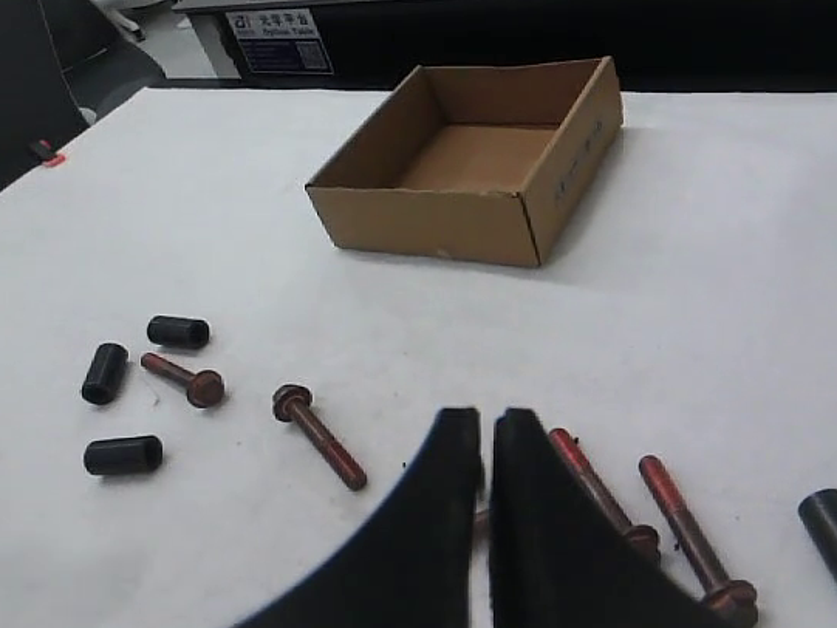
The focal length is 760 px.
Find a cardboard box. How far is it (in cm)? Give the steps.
Pixel: (474, 163)
Edge pixels: (318, 174), (601, 160)
Size in the image = sqrt((601 - 318)**2 + (174 - 160)**2) = 283 px
Physical size ~ 17.7 cm
Distance from the camera = focal length * physical size / size in the image = 760 * 17.7 / 283 = 47.5 cm
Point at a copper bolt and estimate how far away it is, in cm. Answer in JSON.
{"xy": [206, 385], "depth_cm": 39.9}
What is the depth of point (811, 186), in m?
0.42
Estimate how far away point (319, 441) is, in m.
0.36
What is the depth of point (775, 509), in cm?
28.7
